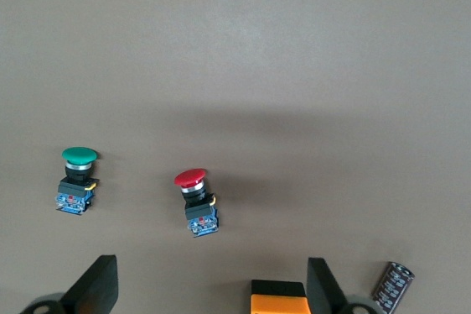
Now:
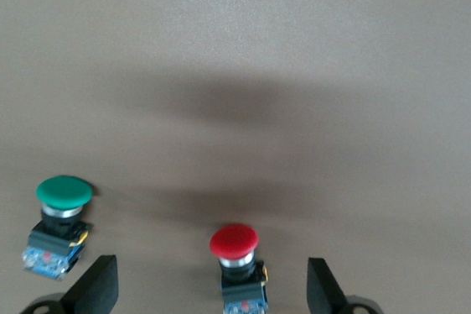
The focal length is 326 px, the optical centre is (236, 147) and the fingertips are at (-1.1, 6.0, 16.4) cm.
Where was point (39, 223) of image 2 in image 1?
[65, 178]
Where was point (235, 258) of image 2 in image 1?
[190, 186]
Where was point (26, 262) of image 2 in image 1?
[58, 204]
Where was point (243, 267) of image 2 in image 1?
[196, 192]
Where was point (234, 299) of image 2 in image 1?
[193, 216]
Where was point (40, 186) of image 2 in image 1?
[64, 151]
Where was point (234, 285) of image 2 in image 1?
[192, 206]
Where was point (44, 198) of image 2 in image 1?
[66, 157]
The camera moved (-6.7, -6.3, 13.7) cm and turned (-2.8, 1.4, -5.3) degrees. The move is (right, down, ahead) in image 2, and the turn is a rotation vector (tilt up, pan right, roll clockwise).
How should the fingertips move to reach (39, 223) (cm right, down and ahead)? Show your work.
Match in image 1: (65, 178)
Lens distortion: small
Without the rotation = (65, 178) rotated by (2.8, -1.4, 5.3) degrees = (54, 146)
Parallax in y = 146 − 223 = -77 px
Pixels from centre = 146 − 147 = -1 px
Depth = (focal length × move down − pixels from centre × move ahead) / parallax = (326 × (-6.3) − (-1) × 13.7) / (-77) = (-2053.8 − (-13.7)) / (-77) = -2040.1 / (-77) = 26.5 cm
Right of the camera ≈ -16.2 cm
Down from the camera ≈ 6.3 cm
Offset = (right, down, depth) − fingertips = (-16.2, 6.3, 26.5) − (-1.1, 6.0, 16.4) = (-15.1, 0.3, 10.1) cm
Is that point where the fingertips would close? no
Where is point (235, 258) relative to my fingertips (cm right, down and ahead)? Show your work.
Match in image 1: (190, 186)
Lens distortion: small
Without the rotation = (190, 186) rotated by (2.8, -1.4, 5.3) degrees = (179, 165)
Parallax in y = 165 − 258 = -93 px
Pixels from centre = 165 − 147 = 18 px
Depth = (focal length × move down − pixels from centre × move ahead) / parallax = (326 × (-6.3) − 18 × 13.7) / (-93) = (-2053.8 − 246.6) / (-93) = -2300.4 / (-93) = 24.7 cm
Right of the camera = (x − centre x) × depth / focal length = (235 − 236) × 24.7 / 326 = -0.1 cm
Down from the camera = (y − centre y) × depth / focal length = (258 − 147) × 24.7 / 326 = 8.4 cm
Offset = (right, down, depth) − fingertips = (-0.1, 8.4, 24.7) − (-1.1, 6.0, 16.4) = (1.0, 2.4, 8.3) cm
Is that point where the fingertips would close? no
